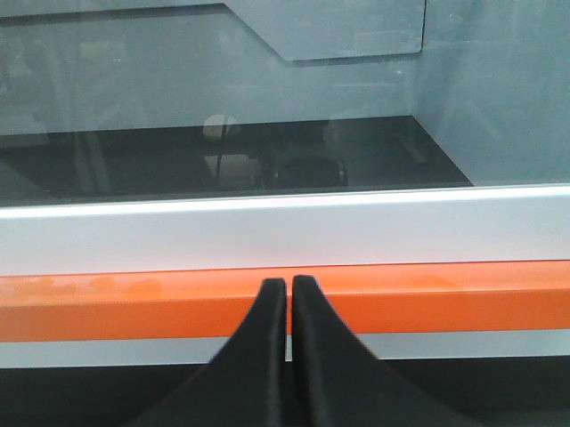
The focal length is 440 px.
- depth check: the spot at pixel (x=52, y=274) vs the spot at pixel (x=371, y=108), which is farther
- From the camera's viewpoint, the farther of the spot at pixel (x=52, y=274) and the spot at pixel (x=371, y=108) is the spot at pixel (x=371, y=108).
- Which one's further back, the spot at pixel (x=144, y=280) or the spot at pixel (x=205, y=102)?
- Of the spot at pixel (x=144, y=280) and the spot at pixel (x=205, y=102), the one sitting further away is the spot at pixel (x=205, y=102).
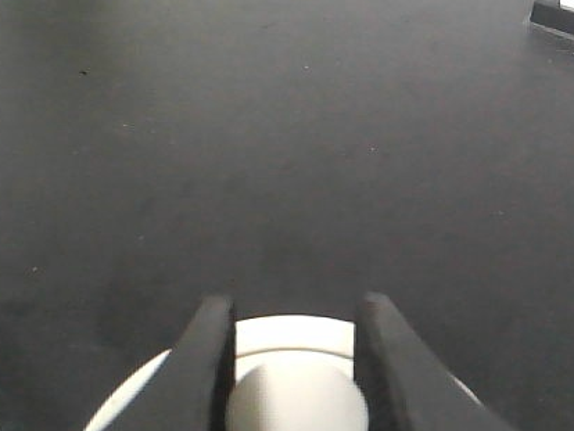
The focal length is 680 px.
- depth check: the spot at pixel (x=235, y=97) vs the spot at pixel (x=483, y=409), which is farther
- From the camera's viewpoint, the farther of the spot at pixel (x=235, y=97) and the spot at pixel (x=483, y=409) is the spot at pixel (x=235, y=97).
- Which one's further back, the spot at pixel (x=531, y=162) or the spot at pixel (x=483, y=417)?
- Of the spot at pixel (x=531, y=162) and the spot at pixel (x=483, y=417), the one sitting further away is the spot at pixel (x=531, y=162).
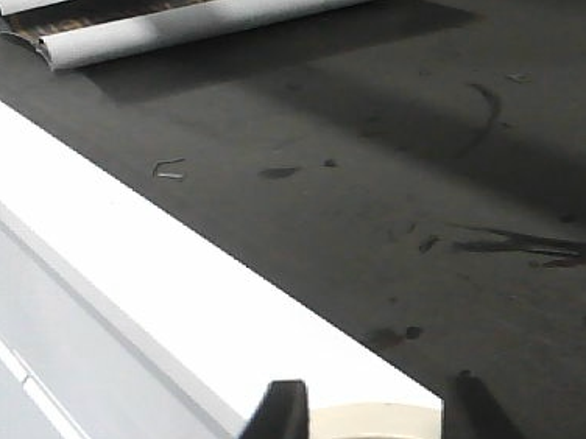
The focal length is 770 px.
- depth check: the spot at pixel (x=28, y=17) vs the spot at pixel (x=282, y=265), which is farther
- From the camera's viewpoint, the farther of the spot at pixel (x=28, y=17) and the spot at pixel (x=282, y=265) is the spot at pixel (x=28, y=17).
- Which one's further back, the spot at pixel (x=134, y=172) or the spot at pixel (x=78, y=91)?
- Of the spot at pixel (x=134, y=172) and the spot at pixel (x=78, y=91), the one sitting further away is the spot at pixel (x=78, y=91).
